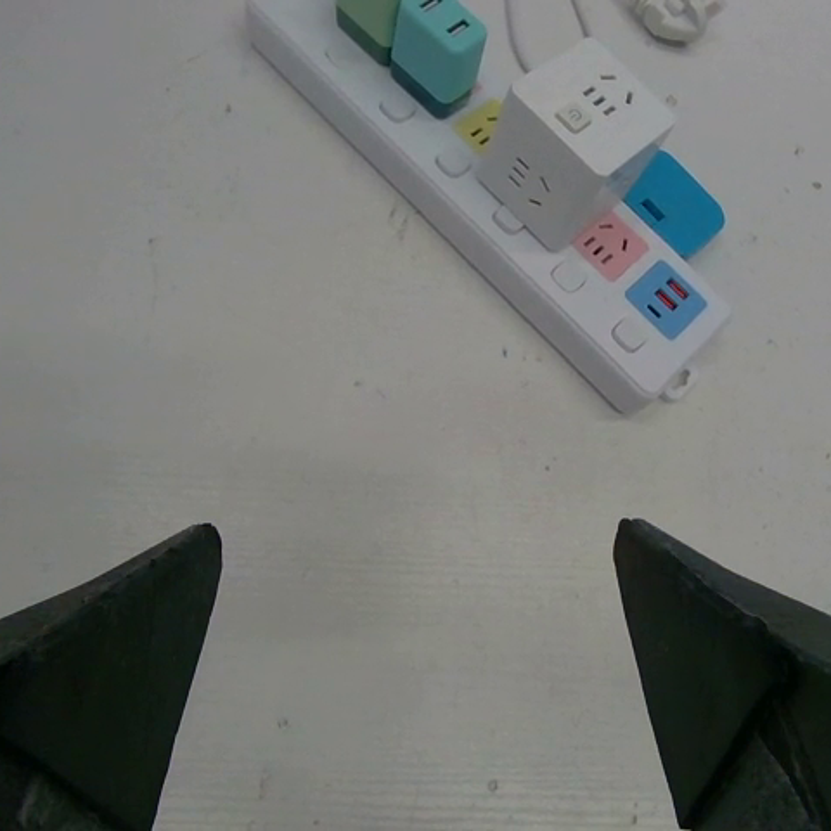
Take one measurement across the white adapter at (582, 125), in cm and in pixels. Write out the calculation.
Real size ~ 8.0 cm
Opposite edges: (505, 203), (632, 76)
Apparent size = sqrt((632 - 505)**2 + (203 - 76)**2) = 180 px
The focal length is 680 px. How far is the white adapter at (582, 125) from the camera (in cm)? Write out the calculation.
Depth = focal length * real size / apparent size = 680 * 8.0 / 180 = 30.2 cm
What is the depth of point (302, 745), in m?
0.276
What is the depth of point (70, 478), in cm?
29.0
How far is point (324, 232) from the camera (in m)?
0.350
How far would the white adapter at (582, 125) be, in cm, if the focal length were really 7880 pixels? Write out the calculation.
Depth = focal length * real size / apparent size = 7880 * 8.0 / 180 = 350.2 cm
